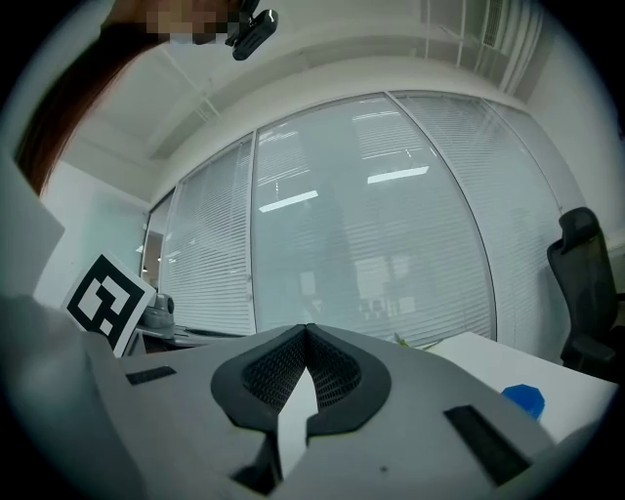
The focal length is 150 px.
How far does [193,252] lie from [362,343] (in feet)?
3.753

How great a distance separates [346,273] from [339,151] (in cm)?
63.8

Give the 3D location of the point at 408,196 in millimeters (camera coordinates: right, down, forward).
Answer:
(433, -233, 551)

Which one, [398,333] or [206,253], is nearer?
[398,333]

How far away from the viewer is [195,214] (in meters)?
0.965

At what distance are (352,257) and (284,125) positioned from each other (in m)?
1.069

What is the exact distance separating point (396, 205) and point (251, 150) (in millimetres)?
1000

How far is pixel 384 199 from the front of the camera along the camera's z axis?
22.85 inches

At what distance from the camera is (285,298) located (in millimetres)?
613

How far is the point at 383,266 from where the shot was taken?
0.530m

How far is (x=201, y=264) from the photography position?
2.670ft

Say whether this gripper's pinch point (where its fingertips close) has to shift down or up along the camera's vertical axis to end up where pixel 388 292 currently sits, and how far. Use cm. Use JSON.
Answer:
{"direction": "down", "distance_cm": 10.7}

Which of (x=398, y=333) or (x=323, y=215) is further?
(x=323, y=215)

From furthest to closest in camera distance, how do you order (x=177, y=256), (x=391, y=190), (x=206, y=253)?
1. (x=177, y=256)
2. (x=206, y=253)
3. (x=391, y=190)

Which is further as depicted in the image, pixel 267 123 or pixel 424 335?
pixel 267 123

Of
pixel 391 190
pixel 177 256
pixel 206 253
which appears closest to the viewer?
pixel 391 190

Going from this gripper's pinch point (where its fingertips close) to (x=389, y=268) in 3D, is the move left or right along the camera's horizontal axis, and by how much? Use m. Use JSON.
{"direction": "right", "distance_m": 0.313}

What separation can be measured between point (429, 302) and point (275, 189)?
88.0 cm

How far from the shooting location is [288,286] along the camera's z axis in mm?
620

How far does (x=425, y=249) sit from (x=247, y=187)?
97.6 cm

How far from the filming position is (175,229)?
40.61 inches

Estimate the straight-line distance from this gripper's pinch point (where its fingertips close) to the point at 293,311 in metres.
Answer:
0.529

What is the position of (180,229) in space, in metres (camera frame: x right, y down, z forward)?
(-1.078, -0.169, 0.996)

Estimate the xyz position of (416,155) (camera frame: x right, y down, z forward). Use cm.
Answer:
(54.3, -47.8, 57.3)

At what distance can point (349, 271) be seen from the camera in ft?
1.849

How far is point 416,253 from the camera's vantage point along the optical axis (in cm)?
50.1

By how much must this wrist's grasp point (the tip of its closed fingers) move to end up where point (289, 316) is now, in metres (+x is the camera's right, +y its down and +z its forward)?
(-0.076, 0.230, 0.484)
